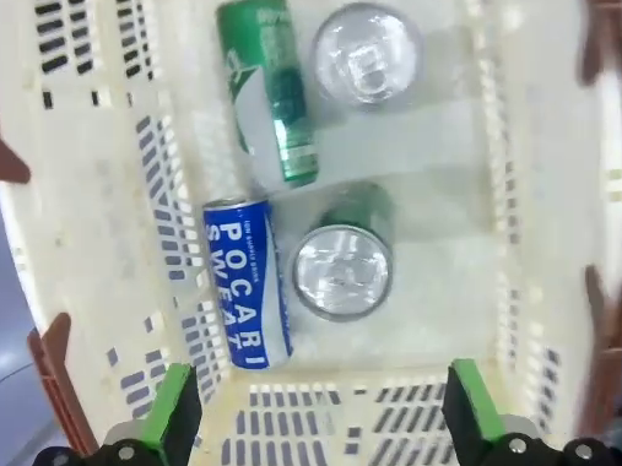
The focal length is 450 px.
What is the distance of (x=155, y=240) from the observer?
0.931ft

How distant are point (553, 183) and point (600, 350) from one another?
78 mm

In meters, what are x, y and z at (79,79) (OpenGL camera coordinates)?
(-0.130, 0.088, -0.218)

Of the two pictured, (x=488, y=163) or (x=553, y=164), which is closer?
(x=553, y=164)

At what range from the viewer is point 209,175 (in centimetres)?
34.7

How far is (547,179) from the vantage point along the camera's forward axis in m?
0.186

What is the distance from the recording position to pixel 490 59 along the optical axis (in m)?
0.255

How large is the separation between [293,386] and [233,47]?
0.896 ft

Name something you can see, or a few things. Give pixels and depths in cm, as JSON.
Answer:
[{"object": "shopping basket", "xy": [82, 206], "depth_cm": 21.6}, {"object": "blue can", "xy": [245, 281], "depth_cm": 32.0}, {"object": "green can", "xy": [269, 85], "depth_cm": 27.4}]

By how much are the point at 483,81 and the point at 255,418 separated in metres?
0.304

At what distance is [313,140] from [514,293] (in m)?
0.180

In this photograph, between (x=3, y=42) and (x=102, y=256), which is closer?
(x=3, y=42)

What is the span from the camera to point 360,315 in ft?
0.715

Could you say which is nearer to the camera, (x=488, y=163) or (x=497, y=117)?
(x=497, y=117)

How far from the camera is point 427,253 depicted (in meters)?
0.335

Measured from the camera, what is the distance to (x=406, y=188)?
32.5cm

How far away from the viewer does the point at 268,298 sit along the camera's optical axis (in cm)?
32.9

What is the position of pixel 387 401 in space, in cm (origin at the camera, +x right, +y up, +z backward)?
(6.0, -13.0, -32.6)
